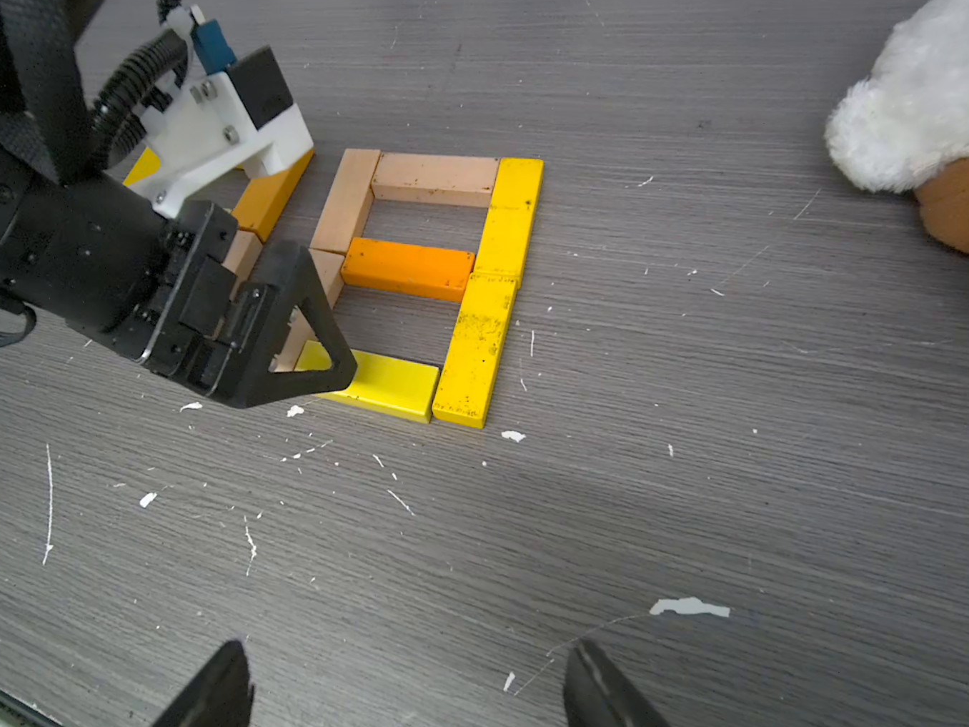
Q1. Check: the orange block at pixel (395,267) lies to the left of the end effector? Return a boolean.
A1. true

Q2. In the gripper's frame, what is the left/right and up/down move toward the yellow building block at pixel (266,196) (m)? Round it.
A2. 0.12 metres left; 0.05 metres up

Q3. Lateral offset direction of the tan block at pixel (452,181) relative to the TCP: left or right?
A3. right

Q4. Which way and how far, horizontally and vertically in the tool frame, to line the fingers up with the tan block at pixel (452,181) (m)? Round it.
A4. 0.02 metres right; 0.06 metres up

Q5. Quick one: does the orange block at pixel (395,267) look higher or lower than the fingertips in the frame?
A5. higher

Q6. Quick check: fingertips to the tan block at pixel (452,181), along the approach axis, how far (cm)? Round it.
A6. 29 centimetres

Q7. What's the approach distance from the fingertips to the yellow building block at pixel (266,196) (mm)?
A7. 313 millimetres

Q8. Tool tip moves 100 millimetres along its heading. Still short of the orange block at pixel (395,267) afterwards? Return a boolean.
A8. true

